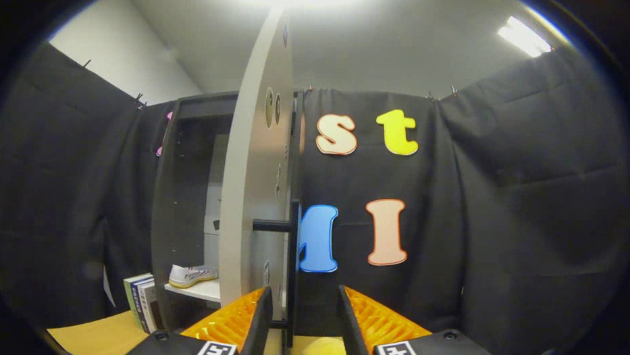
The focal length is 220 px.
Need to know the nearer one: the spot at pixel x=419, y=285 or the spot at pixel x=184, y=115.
The spot at pixel x=184, y=115.
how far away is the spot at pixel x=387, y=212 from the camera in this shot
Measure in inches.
35.1 inches.
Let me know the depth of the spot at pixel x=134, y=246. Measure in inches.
29.4 inches.
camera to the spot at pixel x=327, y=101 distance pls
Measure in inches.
43.7 inches.
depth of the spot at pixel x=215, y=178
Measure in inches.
29.3 inches.
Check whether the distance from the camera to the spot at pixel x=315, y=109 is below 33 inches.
Nope.
